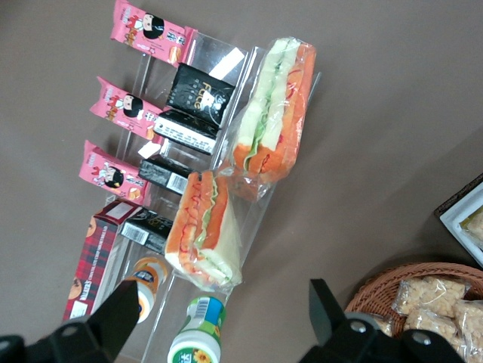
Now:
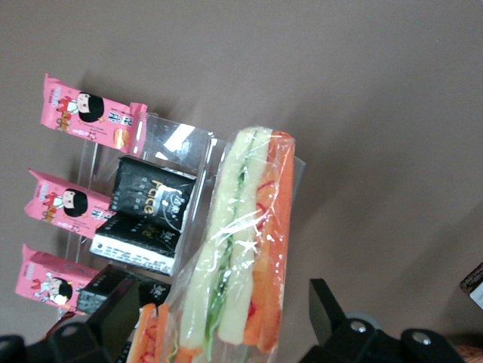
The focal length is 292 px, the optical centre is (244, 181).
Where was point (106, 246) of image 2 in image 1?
[165, 127]
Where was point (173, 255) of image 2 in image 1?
[214, 138]
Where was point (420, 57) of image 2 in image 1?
[426, 11]
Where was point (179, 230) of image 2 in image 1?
[218, 124]
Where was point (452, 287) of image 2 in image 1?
[427, 213]
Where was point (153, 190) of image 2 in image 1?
[203, 90]
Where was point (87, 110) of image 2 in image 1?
[150, 29]
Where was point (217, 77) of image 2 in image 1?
[254, 15]
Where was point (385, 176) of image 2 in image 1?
[383, 113]
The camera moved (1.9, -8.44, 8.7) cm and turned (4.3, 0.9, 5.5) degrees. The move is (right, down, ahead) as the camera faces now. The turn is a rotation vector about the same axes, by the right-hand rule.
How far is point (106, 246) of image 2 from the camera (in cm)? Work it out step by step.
Same point in image 1: (165, 127)
Lens distortion: small
With the camera's turn undone = (165, 127) rotated by (-4.3, -0.9, -5.5) degrees = (157, 157)
Disparity in y = 157 - 246 = -89 px
Pixels from centre = 157 - 181 = -24 px
Depth = (focal length * move down - pixels from centre * move ahead) / disparity = (292 * (-8.44) - (-24) * 8.7) / (-89) = (-2464.48 - (-208.8)) / (-89) = -2255.68 / (-89) = 25.3 cm
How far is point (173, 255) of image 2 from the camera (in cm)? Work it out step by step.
Same point in image 1: (214, 138)
Lens distortion: small
With the camera's turn undone = (214, 138) rotated by (-4.3, -0.9, -5.5) degrees = (207, 163)
Disparity in y = 163 - 255 = -92 px
Pixels from centre = 163 - 181 = -18 px
Depth = (focal length * move down - pixels from centre * move ahead) / disparity = (292 * (-8.44) - (-18) * 8.7) / (-92) = (-2464.48 - (-156.6)) / (-92) = -2307.88 / (-92) = 25.1 cm
